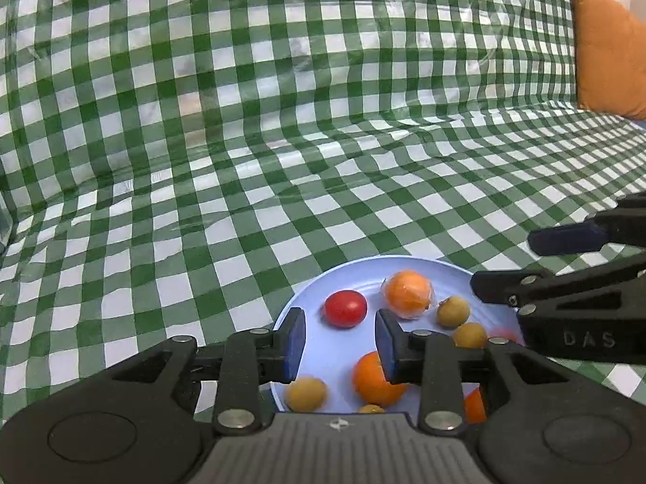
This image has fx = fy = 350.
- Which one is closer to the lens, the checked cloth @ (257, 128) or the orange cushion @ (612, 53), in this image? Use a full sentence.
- Of the checked cloth @ (257, 128) and the orange cushion @ (612, 53), the camera is closer to the checked cloth.
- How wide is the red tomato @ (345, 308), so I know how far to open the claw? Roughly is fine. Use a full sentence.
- In reality, the red tomato @ (345, 308) is 37 millimeters wide.
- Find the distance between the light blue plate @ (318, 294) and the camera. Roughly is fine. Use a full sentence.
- The depth of the light blue plate @ (318, 294) is 287 millimeters.
